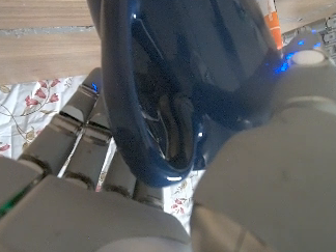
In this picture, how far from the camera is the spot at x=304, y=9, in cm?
~59.4 centimetres
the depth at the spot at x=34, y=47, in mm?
~362 millimetres
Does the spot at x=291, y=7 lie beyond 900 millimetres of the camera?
no
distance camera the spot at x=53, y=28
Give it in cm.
~32.2 centimetres
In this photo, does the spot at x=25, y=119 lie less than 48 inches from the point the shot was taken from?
yes
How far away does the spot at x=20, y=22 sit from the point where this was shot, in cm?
~28.2 centimetres
